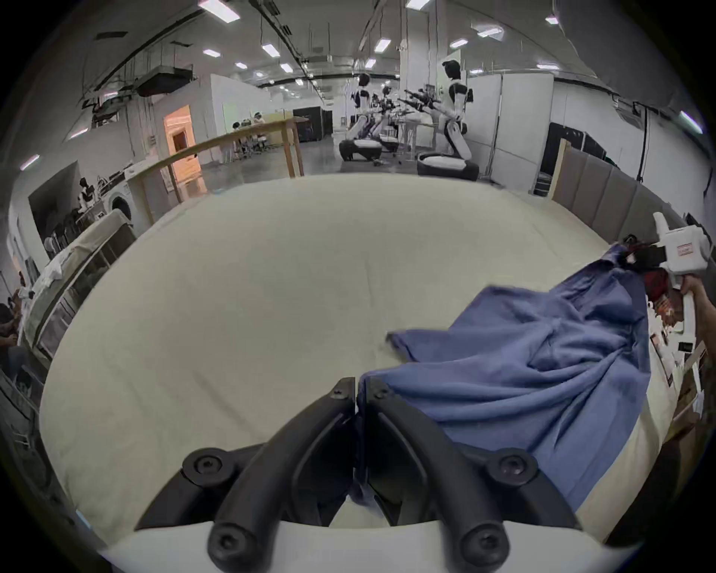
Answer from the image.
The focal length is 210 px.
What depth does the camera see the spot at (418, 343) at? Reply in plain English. Measured from the camera, the spot at (418, 343) is 22.3 cm away.
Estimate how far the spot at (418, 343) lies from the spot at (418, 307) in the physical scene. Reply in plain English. The distance separating the spot at (418, 307) and the spot at (418, 343) is roughly 5.9 cm.
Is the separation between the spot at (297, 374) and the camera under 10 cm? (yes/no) no
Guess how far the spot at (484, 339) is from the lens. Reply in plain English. From the lens, the spot at (484, 339) is about 21.6 cm away.
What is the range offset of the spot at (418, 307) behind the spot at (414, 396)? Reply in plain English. The difference in camera distance, the spot at (418, 307) minus the spot at (414, 396), is 12.2 cm.
